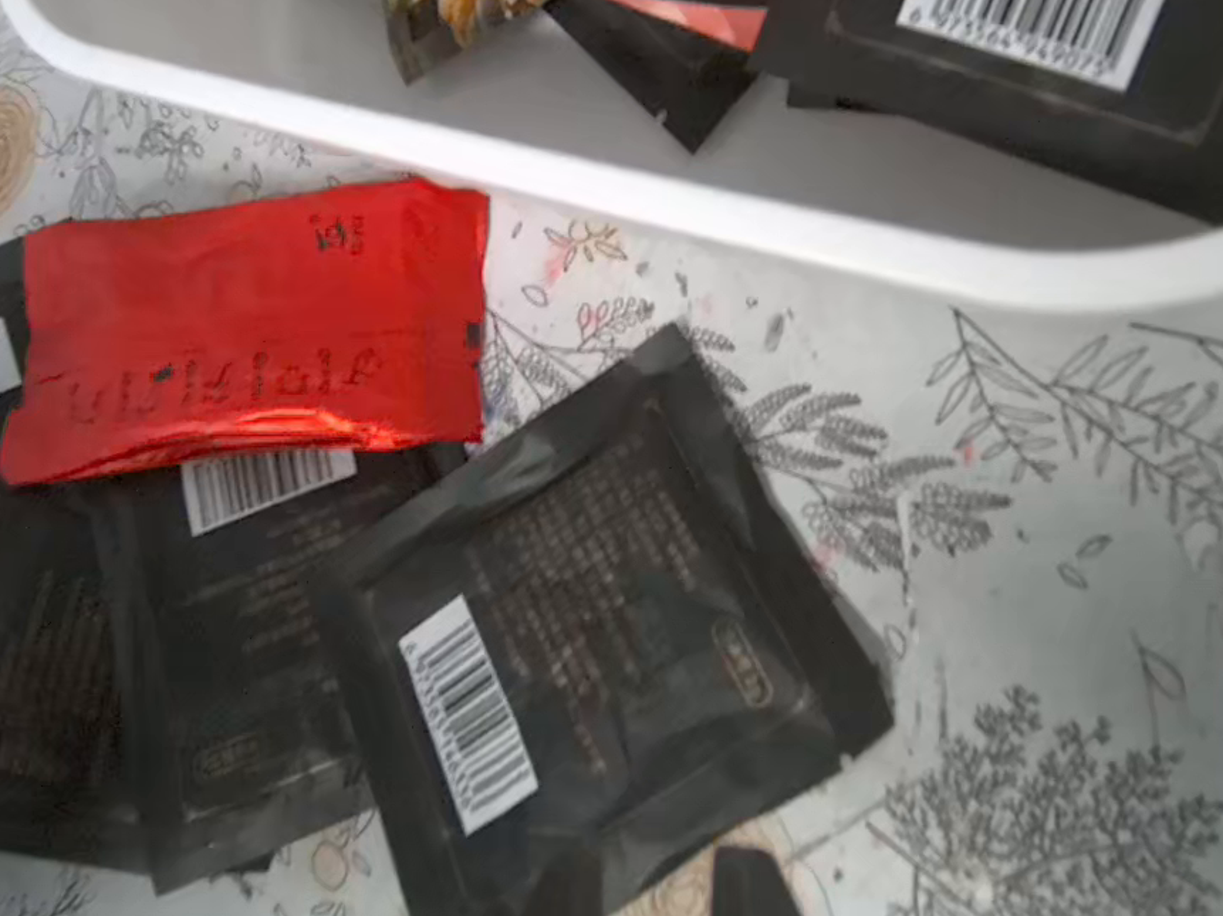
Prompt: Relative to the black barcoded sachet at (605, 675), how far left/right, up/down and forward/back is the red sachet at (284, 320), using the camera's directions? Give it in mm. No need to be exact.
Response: left by 65, up by 59 and forward by 22

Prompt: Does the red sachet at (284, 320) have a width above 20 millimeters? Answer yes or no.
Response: yes

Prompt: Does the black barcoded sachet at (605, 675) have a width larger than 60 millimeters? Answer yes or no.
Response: yes

